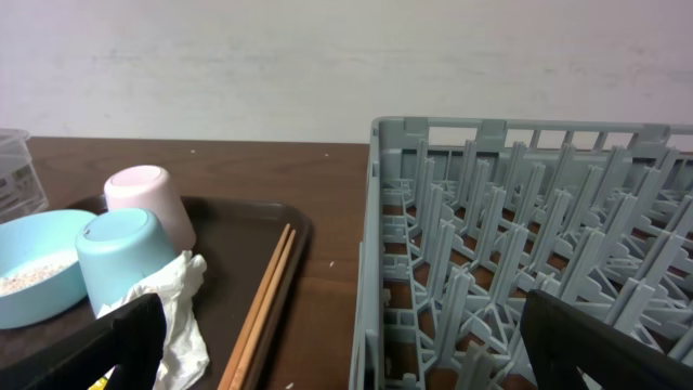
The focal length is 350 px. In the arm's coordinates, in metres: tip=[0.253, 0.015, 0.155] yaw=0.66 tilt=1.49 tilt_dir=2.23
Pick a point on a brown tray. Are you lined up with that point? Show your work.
Brown tray: at (239, 226)
Spot straight below the gripper: below the picture
Gap right in the picture ≈ -0.125 m
Gap up in the picture ≈ 0.266 m
Picture right, in the arm's axes = (cos(yaw), sin(yaw)) = (cos(0.66), sin(0.66)) = (0.790, 0.613)
Picture up, in the arm's axes = (-sin(yaw), cos(yaw)) = (-0.613, 0.790)
Move = gap right · picture right + gap up · picture up = -0.125 · (0.790, 0.613) + 0.266 · (-0.613, 0.790) = (-0.262, 0.134) m
Target = tip + move = (0.253, 0.015) + (-0.262, 0.134) = (-0.009, 0.149) m
Distance to move = √((-0.262)² + 0.134²) = 0.294 m
Lined up (within 0.02 m)? 0.294 ≥ 0.02, so no
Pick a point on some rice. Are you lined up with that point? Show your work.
Rice: at (35, 271)
Spot straight below the gripper: below the picture
Gap right in the picture ≈ -0.298 m
Gap up in the picture ≈ 0.185 m
Picture right, in the arm's axes = (cos(yaw), sin(yaw)) = (cos(0.66), sin(0.66)) = (0.790, 0.613)
Picture up, in the arm's axes = (-sin(yaw), cos(yaw)) = (-0.613, 0.790)
Move = gap right · picture right + gap up · picture up = -0.298 · (0.790, 0.613) + 0.185 · (-0.613, 0.790) = (-0.349, -0.037) m
Target = tip + move = (0.253, 0.015) + (-0.349, -0.037) = (-0.096, -0.022) m
Distance to move = √((-0.349)² + (-0.037)²) = 0.351 m
Lined up (within 0.02 m)? 0.351 ≥ 0.02, so no
